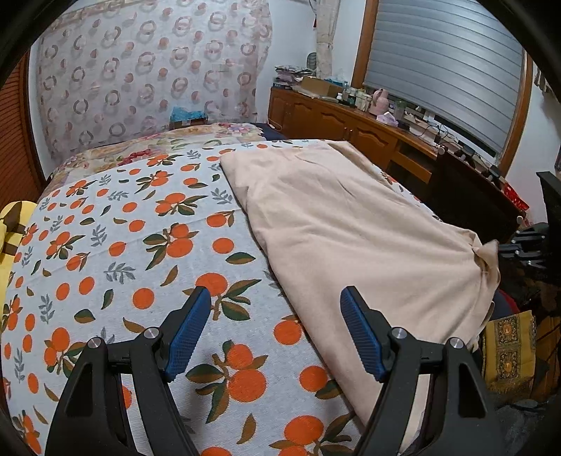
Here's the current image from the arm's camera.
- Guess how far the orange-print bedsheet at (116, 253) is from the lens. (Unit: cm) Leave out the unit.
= 18.1
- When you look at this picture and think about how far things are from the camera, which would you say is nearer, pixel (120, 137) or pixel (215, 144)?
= pixel (215, 144)
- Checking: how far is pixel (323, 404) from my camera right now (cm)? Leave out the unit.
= 12.1
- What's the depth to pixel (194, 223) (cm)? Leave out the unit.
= 22.7
